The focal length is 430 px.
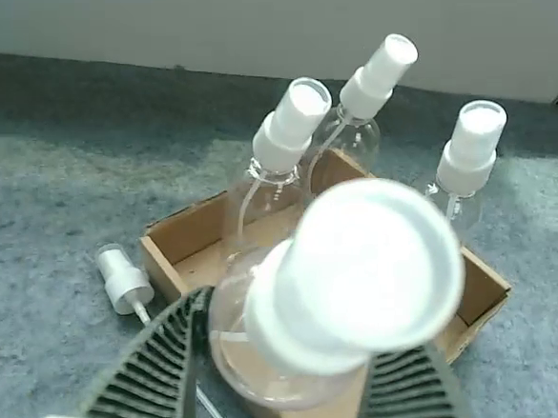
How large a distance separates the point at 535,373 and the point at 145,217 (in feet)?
0.875

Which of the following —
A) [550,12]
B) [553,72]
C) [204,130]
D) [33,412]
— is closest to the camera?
[33,412]

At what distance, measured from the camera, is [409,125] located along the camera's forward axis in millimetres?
412

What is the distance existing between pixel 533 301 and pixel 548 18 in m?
0.278

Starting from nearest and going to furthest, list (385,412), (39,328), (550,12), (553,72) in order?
(385,412)
(39,328)
(550,12)
(553,72)

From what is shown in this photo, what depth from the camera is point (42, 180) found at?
0.306 meters

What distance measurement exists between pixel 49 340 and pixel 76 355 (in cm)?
1.8

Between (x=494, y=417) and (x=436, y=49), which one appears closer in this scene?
(x=494, y=417)

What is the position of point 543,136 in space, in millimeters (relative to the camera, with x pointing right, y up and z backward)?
(266, 73, -434)

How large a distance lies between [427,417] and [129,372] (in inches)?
2.23

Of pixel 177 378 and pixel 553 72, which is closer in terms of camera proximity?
pixel 177 378

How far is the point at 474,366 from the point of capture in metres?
0.256

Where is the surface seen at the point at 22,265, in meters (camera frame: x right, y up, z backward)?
(-0.153, -0.034, -0.259)

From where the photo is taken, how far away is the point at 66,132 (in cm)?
34.1

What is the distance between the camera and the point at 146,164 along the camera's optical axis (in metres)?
0.330

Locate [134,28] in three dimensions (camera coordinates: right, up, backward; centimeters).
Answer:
(-12.9, 16.3, -39.2)

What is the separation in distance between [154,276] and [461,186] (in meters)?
0.170

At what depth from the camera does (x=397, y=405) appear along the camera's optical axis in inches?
3.22

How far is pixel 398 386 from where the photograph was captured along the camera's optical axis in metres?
0.086

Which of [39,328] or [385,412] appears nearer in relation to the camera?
[385,412]

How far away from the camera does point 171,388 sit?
84mm

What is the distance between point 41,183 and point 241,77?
20.9 cm

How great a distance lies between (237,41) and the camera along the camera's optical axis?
1.331 feet
